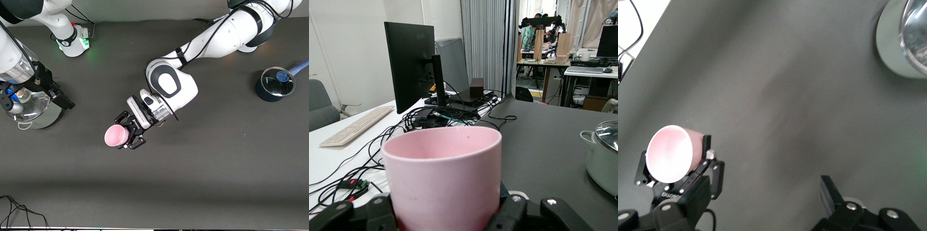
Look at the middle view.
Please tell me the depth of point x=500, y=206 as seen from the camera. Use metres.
Depth: 0.118 metres.
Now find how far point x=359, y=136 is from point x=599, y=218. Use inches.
That's roughly 36.8 inches.
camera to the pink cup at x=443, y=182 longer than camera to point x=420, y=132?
no
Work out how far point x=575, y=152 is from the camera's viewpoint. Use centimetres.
Somewhere near 67.8 centimetres.
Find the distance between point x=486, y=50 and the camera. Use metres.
Close to 2.348 metres.
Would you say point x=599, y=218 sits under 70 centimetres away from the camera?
yes
